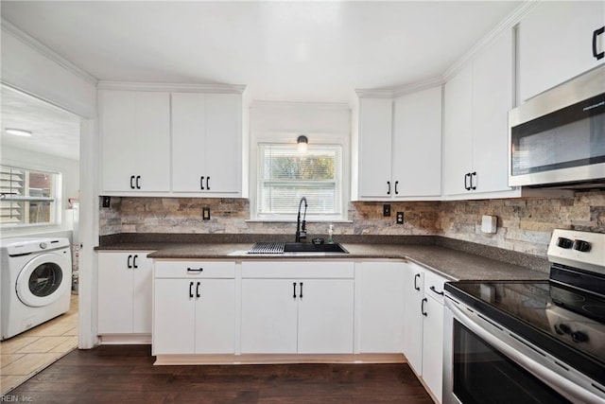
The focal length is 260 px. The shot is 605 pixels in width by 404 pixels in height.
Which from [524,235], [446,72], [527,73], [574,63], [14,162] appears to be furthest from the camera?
[14,162]

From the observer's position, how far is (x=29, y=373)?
196 cm

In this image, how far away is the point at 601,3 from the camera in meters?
1.02

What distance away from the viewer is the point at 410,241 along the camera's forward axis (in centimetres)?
262

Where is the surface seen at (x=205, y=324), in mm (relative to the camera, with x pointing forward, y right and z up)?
(2027, -769, -975)

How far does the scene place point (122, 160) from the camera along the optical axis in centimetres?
232

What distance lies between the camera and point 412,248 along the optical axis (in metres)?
2.39

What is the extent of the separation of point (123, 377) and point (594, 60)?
327 centimetres

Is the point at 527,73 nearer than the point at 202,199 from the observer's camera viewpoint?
Yes

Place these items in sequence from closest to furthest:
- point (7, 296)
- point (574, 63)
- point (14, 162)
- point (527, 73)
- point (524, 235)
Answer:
point (574, 63), point (527, 73), point (524, 235), point (7, 296), point (14, 162)

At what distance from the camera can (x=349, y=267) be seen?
2.06 m

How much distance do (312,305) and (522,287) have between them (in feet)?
4.39

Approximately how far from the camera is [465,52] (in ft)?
5.91

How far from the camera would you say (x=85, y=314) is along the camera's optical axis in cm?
226

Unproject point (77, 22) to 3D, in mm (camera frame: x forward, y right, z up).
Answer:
(1547, -1365, 1088)

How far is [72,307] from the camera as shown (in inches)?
131

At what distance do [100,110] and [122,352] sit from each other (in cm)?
215

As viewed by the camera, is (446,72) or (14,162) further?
(14,162)

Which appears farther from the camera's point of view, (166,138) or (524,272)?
(166,138)

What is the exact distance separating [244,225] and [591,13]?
103 inches

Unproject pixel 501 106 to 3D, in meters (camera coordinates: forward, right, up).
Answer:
(1.51, 1.18, 0.56)

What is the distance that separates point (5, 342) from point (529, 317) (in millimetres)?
4098

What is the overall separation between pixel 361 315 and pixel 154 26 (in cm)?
247
